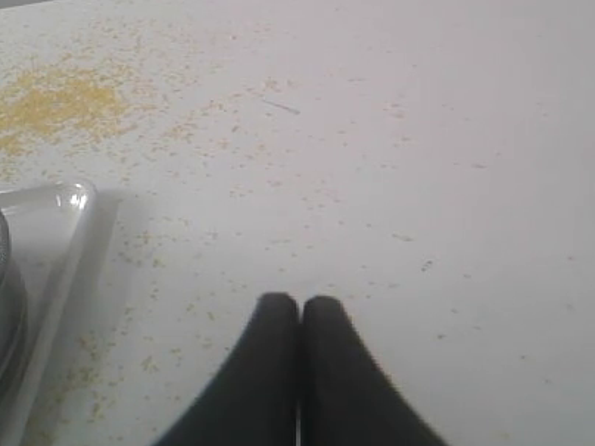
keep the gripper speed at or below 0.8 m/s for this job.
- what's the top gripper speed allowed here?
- 0.8 m/s
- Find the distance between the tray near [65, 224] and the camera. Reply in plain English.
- Its depth is about 0.433 m.
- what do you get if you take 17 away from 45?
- 45 minus 17 is 28.
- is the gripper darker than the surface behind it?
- yes, the gripper is much darker than the surface.
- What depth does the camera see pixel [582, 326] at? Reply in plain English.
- Maybe 0.322 m.
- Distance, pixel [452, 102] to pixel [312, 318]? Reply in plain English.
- Roughly 0.378 m.
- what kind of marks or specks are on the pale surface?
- it's dotted with lots of tiny, irregular yellowish and brownish specks.
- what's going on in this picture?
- a dark gripper is over a pale surface scattered with small yellowish and brownish bits, with part of a light tray holding a dark rounded object at the left edge.
